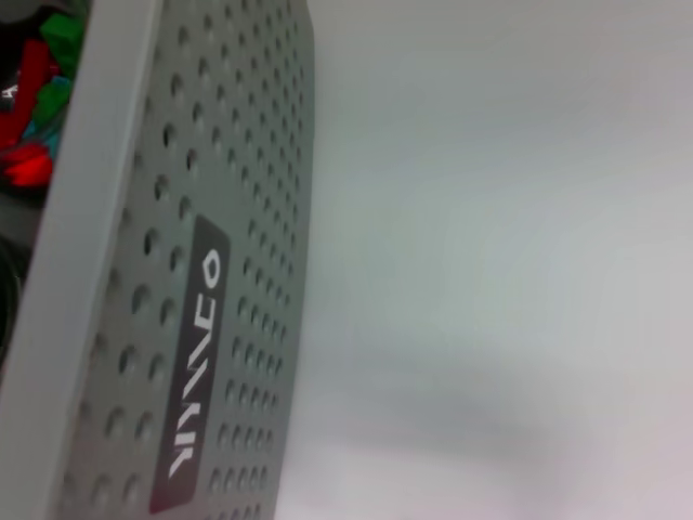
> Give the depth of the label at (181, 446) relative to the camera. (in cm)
13.2 cm
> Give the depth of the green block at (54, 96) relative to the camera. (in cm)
24.6 cm
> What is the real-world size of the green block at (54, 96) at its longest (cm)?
1.8 cm
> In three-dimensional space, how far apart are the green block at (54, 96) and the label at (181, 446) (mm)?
167 mm
